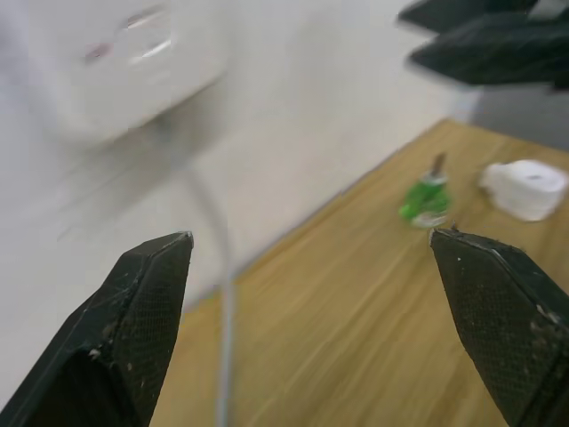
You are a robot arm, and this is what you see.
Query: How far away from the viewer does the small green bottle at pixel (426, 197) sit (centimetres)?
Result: 35.7 centimetres
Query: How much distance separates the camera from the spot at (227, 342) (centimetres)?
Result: 26.3 centimetres
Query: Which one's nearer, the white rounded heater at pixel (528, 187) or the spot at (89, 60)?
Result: the spot at (89, 60)
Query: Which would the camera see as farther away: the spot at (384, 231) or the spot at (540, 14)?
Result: the spot at (384, 231)
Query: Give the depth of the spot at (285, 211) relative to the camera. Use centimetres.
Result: 31.1 centimetres
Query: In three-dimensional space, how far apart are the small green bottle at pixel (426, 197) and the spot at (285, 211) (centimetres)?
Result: 15.2 centimetres
